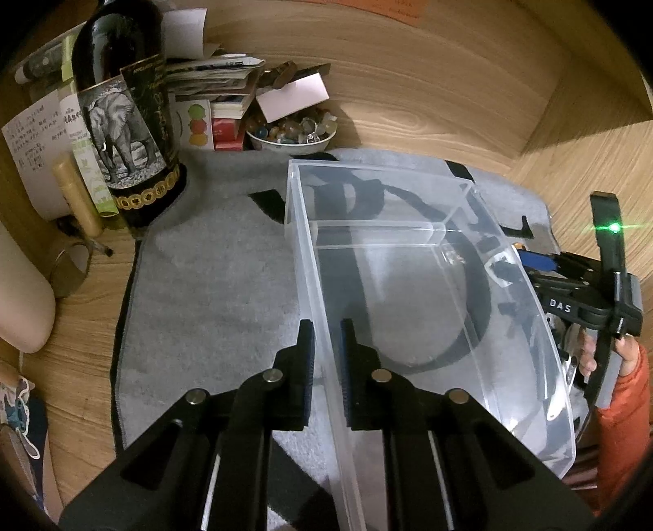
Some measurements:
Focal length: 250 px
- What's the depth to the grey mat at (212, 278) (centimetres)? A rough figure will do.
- Its depth is about 18 centimetres.
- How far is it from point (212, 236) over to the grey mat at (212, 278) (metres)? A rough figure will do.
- I'd say 0.04 metres.
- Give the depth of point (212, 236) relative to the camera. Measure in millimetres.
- I'd say 196 millimetres.
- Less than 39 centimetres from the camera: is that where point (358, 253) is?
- yep
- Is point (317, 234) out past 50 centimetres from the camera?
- nope
